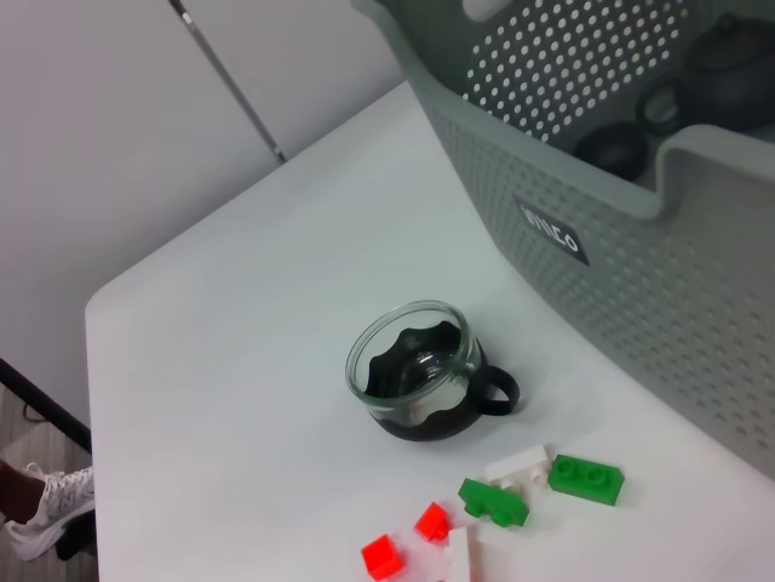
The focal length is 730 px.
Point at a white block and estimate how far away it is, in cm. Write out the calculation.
Location: (521, 472)
Edges: (491, 483), (550, 461)
Size in the image = √((550 - 491)² + (483 - 461)²) = 63 px
True size ≈ 3.1 cm
Distance = focal length · true size / size in the image = 730 · 3.1 / 63 = 35.9 cm
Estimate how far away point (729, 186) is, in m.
0.186
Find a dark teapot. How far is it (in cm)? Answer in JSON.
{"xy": [722, 85], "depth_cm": 45.5}
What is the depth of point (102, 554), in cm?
47.7
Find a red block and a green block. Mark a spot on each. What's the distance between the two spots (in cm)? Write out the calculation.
Red block: at (431, 526), depth ≈ 36.2 cm
Green block: at (585, 479), depth ≈ 34.5 cm
Difference in the image plane ≈ 7.6 cm
Depth difference = 36.2 - 34.5 = 1.7 cm
Distance = √(difference in the image plane² + depth difference²) = √(7.6² + 1.7²) = 7.8 cm
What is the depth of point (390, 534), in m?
0.384
